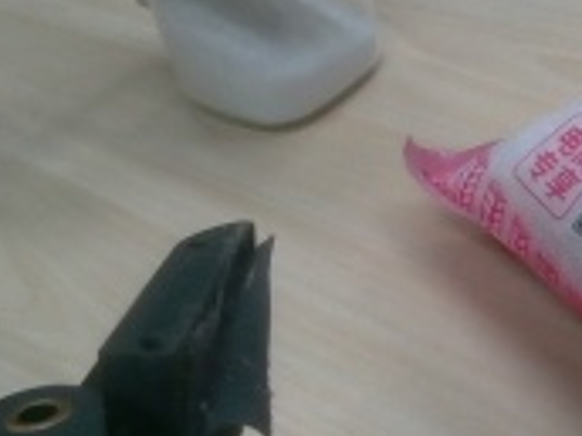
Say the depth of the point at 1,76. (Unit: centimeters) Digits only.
37.3

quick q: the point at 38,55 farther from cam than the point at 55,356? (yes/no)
Yes

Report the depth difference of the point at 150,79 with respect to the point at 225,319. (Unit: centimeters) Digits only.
25.3

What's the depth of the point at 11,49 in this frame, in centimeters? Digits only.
39.2

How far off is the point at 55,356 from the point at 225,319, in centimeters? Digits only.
15.7

